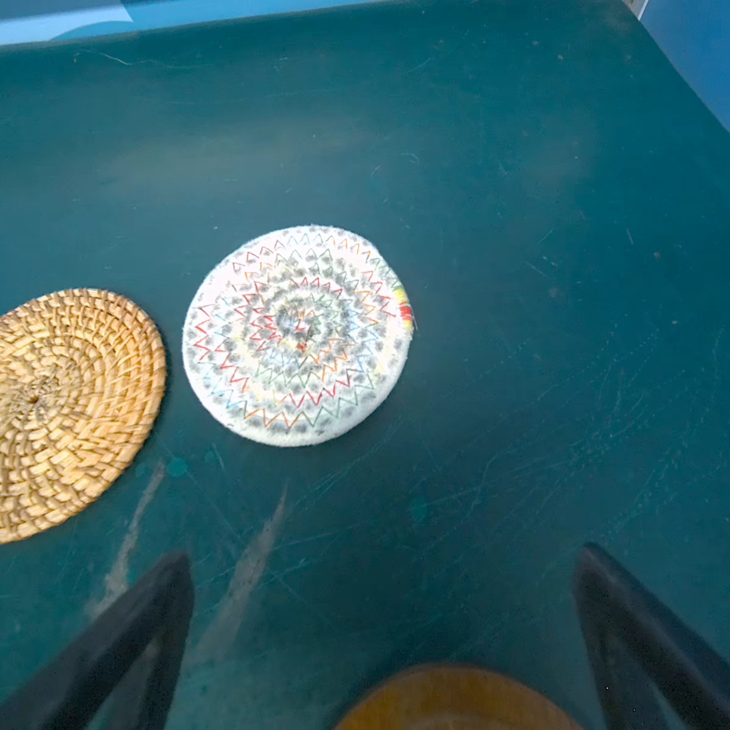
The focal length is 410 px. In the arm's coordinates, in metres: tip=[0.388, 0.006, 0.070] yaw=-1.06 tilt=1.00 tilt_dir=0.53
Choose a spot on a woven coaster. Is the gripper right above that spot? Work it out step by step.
Woven coaster: pixel (36, 412)
Spot straight below the gripper: (374, 579)
Error right in the image ≈ -0.144 m
Error up in the image ≈ 0.060 m
Image right, in the arm's axes = (cos(yaw), sin(yaw)) = (cos(-1.06), sin(-1.06)) = (0.489, -0.872)
Image up, in the arm's axes = (-sin(yaw), cos(yaw)) = (0.872, 0.489)
Move = error right × image right + error up × image up = -0.144 × (0.489, -0.872) + 0.060 × (0.872, 0.489) = (-0.018, 0.155) m
Goal = tip + move = (0.388, 0.006) + (-0.018, 0.155) = (0.370, 0.161) m
Length of the move = √((-0.018)² + 0.155²) = 0.156 m
Lined up (within 0.02 m)? 0.156 ≥ 0.02, so no
